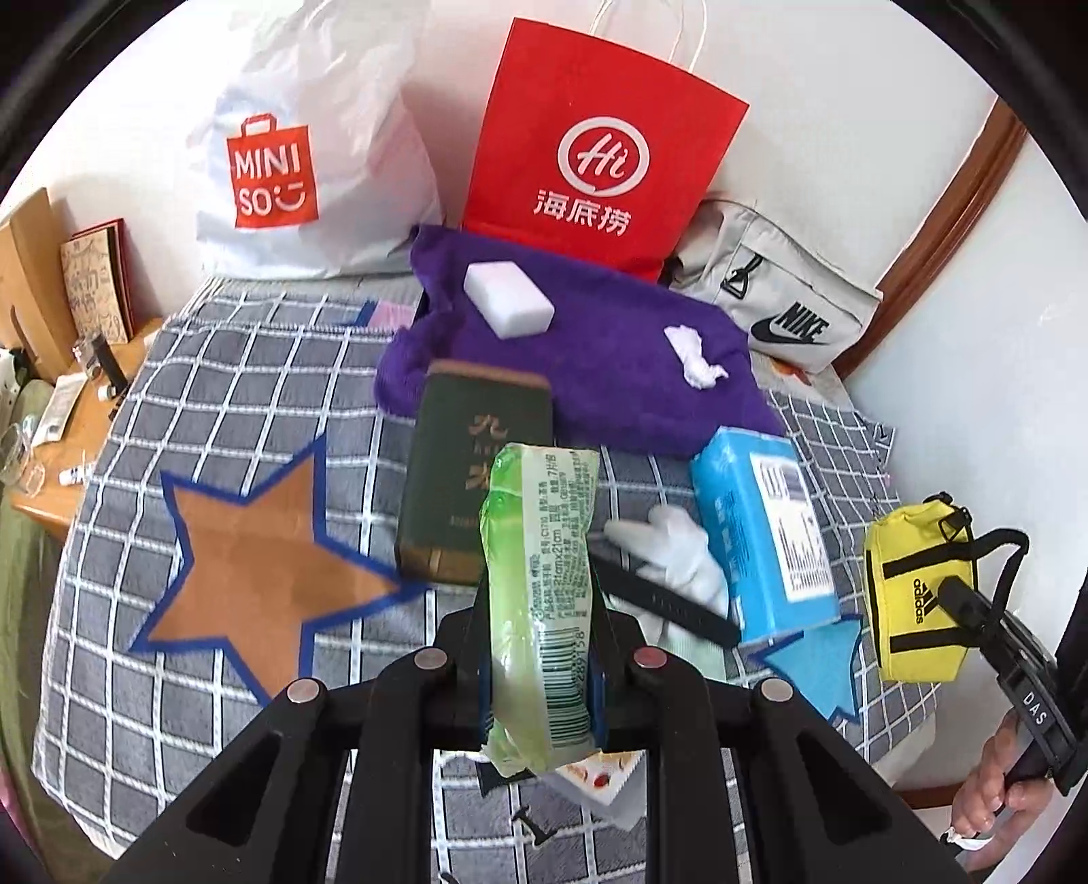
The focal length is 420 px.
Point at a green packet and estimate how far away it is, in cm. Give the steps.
Position in the image: (538, 508)
Edges: (490, 609), (590, 610)
Apparent span = √((590 - 490)² + (610 - 609)²) = 100 px
Physical span ≈ 2.0 cm
Distance from the camera = focal length × physical span / apparent span = 420 × 2.0 / 100 = 8.4 cm
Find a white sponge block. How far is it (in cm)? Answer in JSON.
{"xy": [515, 308], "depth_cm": 33.1}
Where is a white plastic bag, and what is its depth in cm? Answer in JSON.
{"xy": [311, 164], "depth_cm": 21.0}
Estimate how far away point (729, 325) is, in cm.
42.8
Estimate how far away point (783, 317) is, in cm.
43.1
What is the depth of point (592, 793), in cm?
18.3
